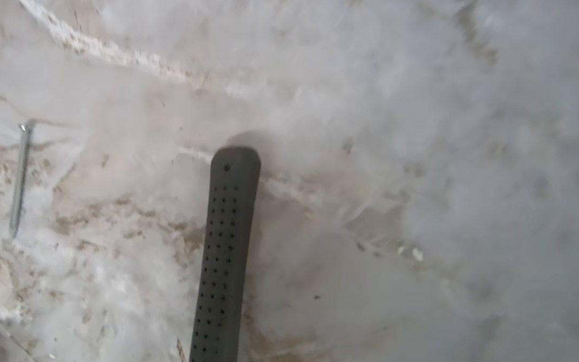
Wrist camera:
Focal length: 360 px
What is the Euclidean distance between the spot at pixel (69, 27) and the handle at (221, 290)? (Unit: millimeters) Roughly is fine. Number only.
174
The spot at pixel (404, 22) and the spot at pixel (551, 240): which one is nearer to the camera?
spot at pixel (551, 240)
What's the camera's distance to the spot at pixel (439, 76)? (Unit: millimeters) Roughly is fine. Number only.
175
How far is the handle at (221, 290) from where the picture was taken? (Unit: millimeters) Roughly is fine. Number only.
135
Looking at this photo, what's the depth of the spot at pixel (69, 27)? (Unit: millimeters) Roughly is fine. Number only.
194
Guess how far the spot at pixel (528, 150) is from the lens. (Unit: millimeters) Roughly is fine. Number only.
164
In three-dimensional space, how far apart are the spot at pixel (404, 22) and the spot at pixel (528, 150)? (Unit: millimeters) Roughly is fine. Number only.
69
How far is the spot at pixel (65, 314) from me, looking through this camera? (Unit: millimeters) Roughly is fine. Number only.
146
